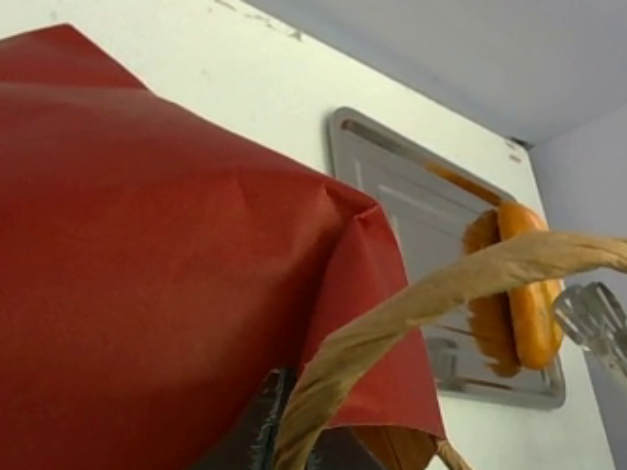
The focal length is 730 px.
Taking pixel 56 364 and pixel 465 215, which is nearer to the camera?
pixel 56 364

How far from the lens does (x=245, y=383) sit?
0.602 feet

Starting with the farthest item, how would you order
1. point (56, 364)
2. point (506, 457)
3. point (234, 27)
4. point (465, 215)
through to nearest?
point (465, 215), point (506, 457), point (234, 27), point (56, 364)

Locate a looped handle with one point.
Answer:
[543,262]

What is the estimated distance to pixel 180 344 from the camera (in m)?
0.187

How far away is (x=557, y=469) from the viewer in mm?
734

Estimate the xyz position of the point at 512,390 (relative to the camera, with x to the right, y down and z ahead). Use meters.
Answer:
(0.200, 0.157, 0.719)

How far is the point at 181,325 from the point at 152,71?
0.372 meters

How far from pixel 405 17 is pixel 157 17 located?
28.4 centimetres

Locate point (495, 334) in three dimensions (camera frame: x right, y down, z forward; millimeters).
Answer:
(187, 103, 736)

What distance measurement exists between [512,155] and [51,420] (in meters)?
0.858

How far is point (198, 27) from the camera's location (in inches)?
23.03

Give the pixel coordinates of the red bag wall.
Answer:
(23, 269)

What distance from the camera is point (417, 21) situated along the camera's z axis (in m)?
0.745

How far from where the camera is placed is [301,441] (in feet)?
0.339

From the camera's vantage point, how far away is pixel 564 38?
0.806m

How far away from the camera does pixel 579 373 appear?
860mm

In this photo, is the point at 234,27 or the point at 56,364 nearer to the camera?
the point at 56,364

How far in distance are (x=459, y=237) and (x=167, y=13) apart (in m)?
0.372
